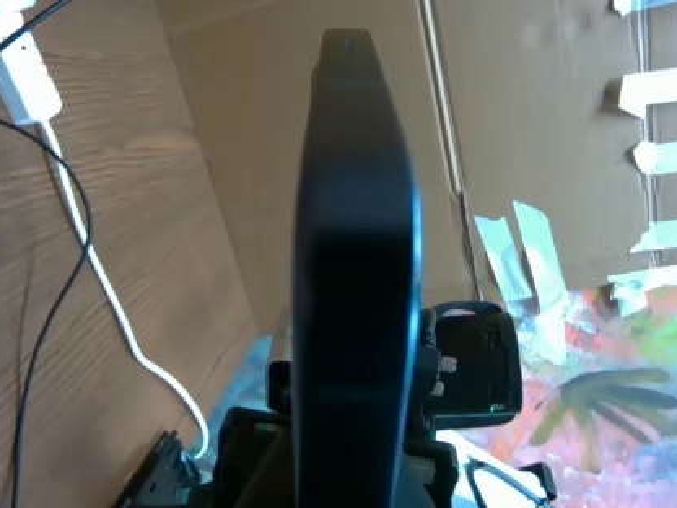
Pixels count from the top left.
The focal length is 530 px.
Prompt: From this vantage point, how far off is the socket at 12,52 (centimetres)? Roughly is fine.
Response: Approximately 52 centimeters.

Prompt: From this vantage point, how far off is pixel 28,85 (centimetres)? Roughly is fine.
Response: Approximately 53 centimeters.

Prompt: From this vantage point, how far off is the phone at 357,218 (centimetres)? Roughly is fine.
Response: Approximately 5 centimeters.

